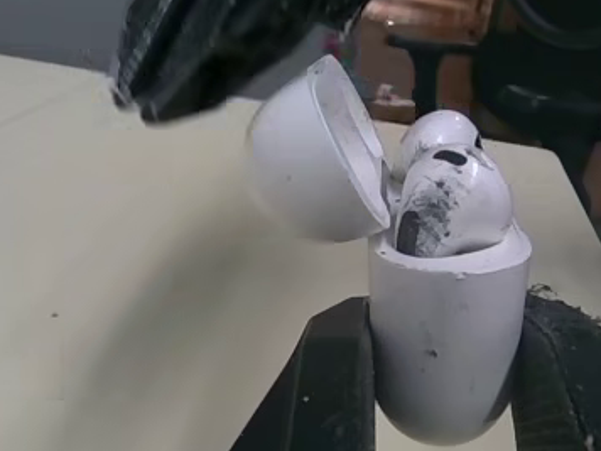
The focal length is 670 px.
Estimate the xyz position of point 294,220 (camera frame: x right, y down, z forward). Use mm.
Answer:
(-1, -1, 83)

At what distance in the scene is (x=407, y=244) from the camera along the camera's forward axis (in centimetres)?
7.8

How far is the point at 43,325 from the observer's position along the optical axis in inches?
10.30

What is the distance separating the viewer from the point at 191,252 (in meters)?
0.32

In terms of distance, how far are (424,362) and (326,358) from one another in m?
0.01

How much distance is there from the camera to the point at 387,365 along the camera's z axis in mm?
82

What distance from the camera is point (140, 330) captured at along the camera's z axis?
0.865ft

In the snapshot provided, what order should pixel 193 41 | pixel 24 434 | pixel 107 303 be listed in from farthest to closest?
pixel 107 303, pixel 24 434, pixel 193 41

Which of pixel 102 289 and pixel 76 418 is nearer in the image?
pixel 76 418

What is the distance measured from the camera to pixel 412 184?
80 millimetres

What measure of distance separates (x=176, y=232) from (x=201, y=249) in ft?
0.07

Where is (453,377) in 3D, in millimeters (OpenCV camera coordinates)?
(18, 18, 77)

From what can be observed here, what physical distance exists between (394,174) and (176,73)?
0.196ft

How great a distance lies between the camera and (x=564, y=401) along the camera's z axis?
65mm

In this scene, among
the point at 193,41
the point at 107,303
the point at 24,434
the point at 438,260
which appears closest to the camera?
the point at 438,260

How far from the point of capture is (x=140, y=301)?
0.28m

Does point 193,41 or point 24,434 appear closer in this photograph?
point 193,41

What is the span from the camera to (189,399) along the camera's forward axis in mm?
230

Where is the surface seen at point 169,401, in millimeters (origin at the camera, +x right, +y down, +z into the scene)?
(-44, 59, 228)

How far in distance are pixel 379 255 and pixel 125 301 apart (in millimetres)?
219

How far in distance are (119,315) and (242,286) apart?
5.4 centimetres

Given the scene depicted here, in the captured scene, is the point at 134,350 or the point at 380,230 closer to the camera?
the point at 380,230
